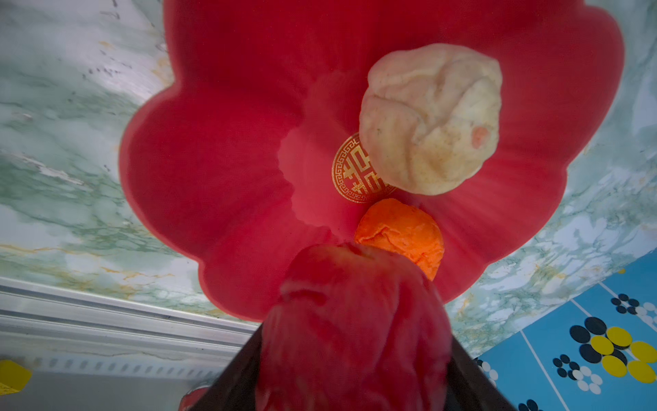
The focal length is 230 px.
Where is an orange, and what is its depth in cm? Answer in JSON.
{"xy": [398, 228], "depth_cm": 15.7}
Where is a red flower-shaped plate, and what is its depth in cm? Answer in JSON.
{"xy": [231, 146], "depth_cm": 12.2}
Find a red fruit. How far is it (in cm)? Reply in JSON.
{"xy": [350, 351], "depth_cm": 6.1}
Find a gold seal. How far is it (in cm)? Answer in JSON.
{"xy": [359, 184], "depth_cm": 17.7}
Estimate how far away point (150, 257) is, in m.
0.176
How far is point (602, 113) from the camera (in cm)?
12.7
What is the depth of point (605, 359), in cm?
39.4
